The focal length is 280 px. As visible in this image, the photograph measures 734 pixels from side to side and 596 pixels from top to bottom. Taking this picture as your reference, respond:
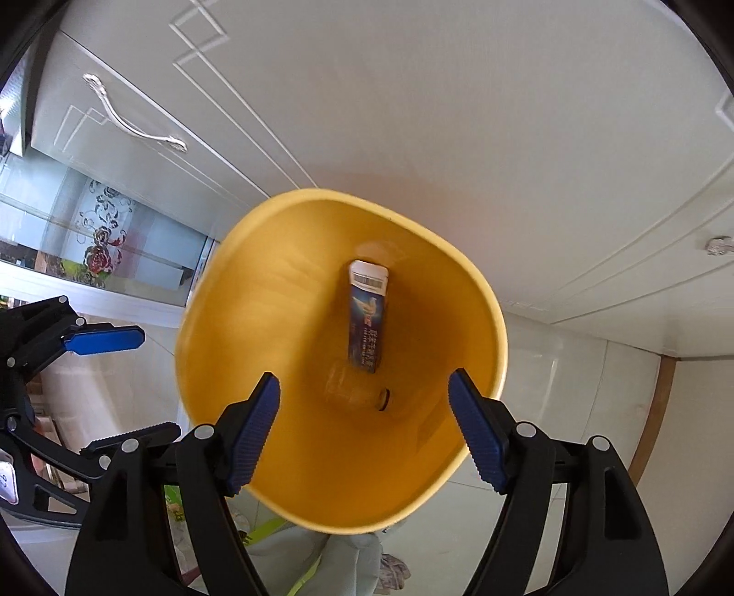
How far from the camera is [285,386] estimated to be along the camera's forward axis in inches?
12.42

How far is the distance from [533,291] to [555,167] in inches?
10.37

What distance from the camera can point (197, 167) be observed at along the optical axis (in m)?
0.246

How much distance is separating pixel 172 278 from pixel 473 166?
849mm

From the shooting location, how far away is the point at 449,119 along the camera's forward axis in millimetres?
114

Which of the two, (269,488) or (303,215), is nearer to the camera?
(269,488)

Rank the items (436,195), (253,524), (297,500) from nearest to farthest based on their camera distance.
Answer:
(297,500) < (436,195) < (253,524)

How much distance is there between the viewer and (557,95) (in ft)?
0.228

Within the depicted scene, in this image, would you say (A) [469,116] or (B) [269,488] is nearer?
(A) [469,116]

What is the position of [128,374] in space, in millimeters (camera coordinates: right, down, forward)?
(-961, 296, 808)

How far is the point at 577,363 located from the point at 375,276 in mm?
539

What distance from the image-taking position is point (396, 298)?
0.999 feet

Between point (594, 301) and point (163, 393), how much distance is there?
1.197 m

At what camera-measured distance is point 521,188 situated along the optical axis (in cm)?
14.5

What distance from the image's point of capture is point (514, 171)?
0.133 m

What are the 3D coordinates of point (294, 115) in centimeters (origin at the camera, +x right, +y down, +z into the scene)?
(-4.4, -11.4, 14.2)

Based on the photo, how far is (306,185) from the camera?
246mm
